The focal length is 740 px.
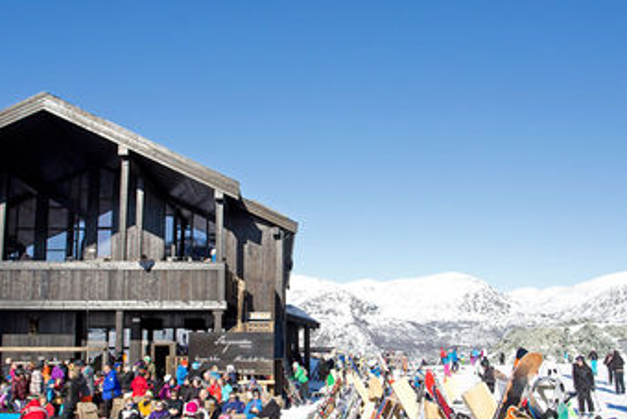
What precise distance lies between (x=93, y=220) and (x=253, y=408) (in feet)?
37.5

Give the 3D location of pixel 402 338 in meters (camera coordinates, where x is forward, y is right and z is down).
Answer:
(71.61, 8.72, 12.51)

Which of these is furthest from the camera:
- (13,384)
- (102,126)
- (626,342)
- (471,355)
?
(471,355)

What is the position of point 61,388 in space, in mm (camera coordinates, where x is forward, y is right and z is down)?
(17356, -5729, 4086)

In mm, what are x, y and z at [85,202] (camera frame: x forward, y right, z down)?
(24386, -7321, -241)

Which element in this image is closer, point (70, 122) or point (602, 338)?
point (70, 122)

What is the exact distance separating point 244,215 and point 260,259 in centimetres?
153

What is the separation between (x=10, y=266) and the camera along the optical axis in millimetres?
21332

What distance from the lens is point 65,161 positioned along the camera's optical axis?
949 inches

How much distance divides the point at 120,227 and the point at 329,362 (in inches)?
635

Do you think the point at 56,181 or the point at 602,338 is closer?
the point at 56,181

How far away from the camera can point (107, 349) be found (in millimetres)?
21109

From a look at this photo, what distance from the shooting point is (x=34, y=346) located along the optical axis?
73.1 feet

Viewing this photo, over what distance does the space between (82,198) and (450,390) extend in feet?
69.4

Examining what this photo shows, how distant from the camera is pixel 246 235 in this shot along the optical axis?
79.5ft

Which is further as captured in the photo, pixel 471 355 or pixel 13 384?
pixel 471 355

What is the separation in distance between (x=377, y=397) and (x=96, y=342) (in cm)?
1636

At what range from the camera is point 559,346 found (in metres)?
44.0

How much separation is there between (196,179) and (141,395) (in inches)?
267

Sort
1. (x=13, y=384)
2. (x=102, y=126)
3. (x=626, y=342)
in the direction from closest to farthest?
(x=626, y=342), (x=13, y=384), (x=102, y=126)

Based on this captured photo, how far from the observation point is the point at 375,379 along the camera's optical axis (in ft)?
29.0

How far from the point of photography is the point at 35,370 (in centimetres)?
1807

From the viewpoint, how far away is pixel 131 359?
2181 cm
